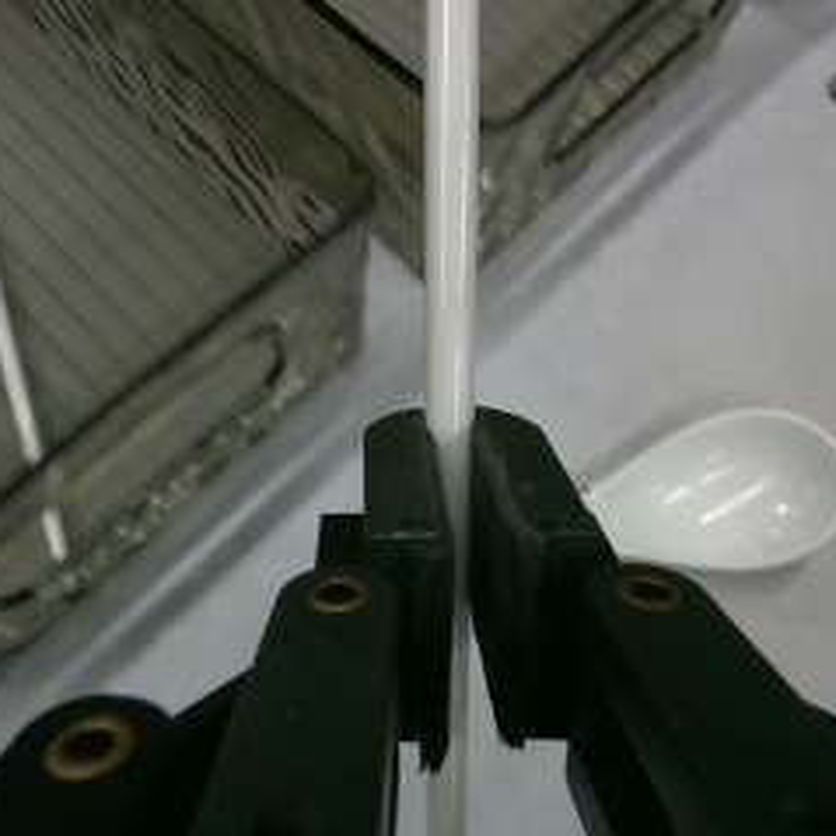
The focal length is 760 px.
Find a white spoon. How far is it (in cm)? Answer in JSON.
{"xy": [732, 498], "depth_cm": 20.5}
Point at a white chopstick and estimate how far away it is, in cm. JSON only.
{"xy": [449, 334], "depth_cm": 8.4}
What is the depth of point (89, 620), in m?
0.200
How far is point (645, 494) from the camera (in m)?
0.204
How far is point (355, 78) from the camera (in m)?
0.181
